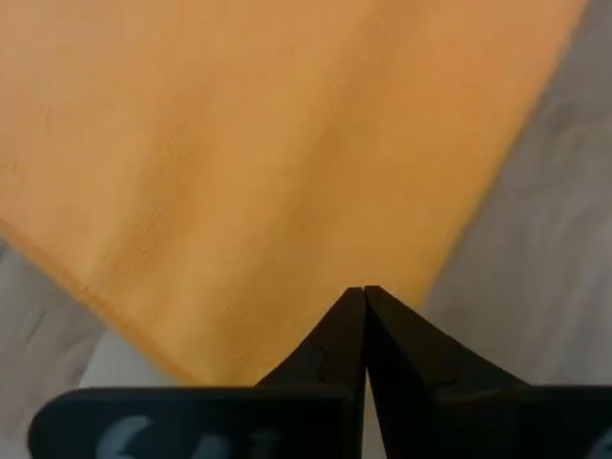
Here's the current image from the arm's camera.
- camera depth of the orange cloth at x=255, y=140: 0.14 metres
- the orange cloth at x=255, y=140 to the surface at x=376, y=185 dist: 0.04 metres
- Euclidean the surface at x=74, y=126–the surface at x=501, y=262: 0.15 metres
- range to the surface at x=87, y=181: 0.14 metres
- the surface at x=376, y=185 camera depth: 0.13 metres
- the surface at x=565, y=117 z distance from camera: 0.13 metres
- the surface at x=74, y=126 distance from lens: 0.14 metres
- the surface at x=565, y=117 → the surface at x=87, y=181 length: 0.16 metres
